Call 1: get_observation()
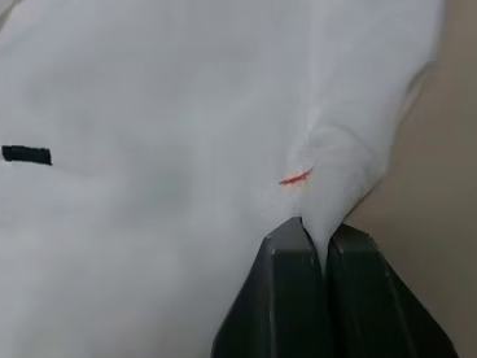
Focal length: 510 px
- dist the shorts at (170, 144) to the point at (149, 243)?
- 0.8 inches.
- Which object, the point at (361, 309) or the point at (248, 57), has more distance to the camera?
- The point at (248, 57).
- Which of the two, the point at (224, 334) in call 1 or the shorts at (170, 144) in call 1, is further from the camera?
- The shorts at (170, 144) in call 1.
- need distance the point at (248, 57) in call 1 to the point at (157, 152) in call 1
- 1.1 inches.
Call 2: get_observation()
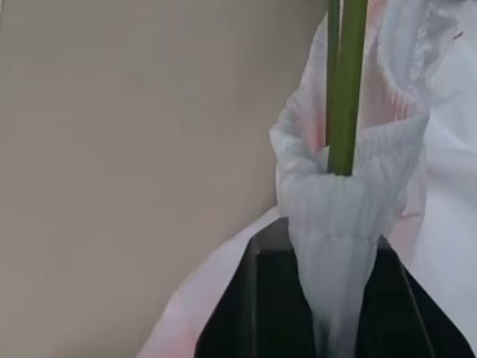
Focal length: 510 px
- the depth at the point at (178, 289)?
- 8.3 inches.
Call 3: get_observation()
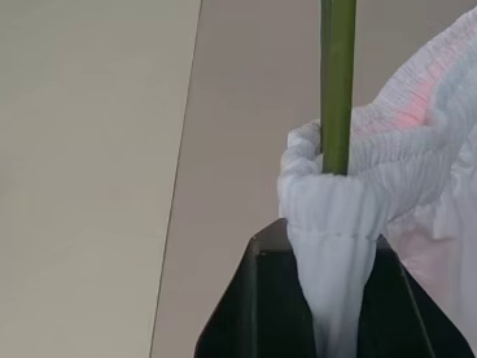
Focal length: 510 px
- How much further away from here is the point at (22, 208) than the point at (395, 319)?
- 14.3 inches.
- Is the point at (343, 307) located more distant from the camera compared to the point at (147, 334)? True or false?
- False.
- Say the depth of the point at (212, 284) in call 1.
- 3.8 inches.
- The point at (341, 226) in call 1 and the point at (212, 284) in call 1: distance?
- 1.1 inches.
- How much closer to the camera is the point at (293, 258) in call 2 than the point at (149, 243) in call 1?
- 1.2 inches.
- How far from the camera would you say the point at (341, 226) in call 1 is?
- 3.3 inches.
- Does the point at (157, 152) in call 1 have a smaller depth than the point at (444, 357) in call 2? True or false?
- False.
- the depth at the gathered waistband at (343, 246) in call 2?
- 2.6 inches.
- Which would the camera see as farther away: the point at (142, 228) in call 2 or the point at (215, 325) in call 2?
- The point at (142, 228) in call 2.
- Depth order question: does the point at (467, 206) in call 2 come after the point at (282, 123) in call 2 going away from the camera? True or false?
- True.
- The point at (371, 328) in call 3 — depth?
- 2.4 inches.
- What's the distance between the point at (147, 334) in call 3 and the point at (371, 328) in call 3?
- 10.6 inches.
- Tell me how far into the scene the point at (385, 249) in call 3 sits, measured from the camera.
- 2.8 inches.
